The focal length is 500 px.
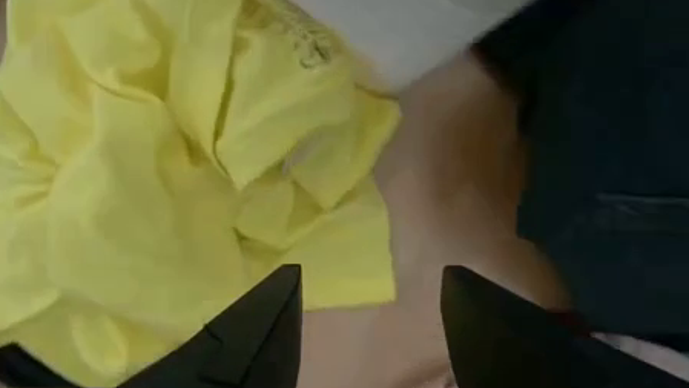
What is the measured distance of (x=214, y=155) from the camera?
25.9 centimetres

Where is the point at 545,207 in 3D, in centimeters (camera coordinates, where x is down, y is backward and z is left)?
(0.7, -24.2, -9.7)

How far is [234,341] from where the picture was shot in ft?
0.227

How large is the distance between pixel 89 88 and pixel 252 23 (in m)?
0.088

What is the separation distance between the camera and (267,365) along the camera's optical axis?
0.070 metres

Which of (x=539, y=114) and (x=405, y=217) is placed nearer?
(x=539, y=114)

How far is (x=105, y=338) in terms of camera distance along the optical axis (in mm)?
296

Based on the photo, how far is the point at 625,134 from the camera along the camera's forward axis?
0.222 meters

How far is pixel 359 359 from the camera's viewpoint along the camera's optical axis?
33.3 cm

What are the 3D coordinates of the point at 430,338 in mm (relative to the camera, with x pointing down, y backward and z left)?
(98, -339, -58)

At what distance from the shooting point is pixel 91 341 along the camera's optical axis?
0.299 meters

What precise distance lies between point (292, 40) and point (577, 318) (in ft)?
0.880

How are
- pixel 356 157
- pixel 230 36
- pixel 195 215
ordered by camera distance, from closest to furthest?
pixel 230 36, pixel 195 215, pixel 356 157

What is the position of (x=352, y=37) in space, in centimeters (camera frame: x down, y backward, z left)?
(-7.0, -22.4, -0.3)

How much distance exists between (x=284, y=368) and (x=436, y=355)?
275mm

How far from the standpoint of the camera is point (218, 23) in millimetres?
231

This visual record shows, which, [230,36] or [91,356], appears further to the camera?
[91,356]

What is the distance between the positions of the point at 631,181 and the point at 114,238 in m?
0.240

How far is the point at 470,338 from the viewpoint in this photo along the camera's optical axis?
8.9 cm

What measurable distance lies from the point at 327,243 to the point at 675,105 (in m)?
0.207

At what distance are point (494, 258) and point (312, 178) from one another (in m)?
0.139

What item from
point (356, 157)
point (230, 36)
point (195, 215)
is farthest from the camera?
point (356, 157)

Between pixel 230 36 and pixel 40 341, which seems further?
pixel 40 341
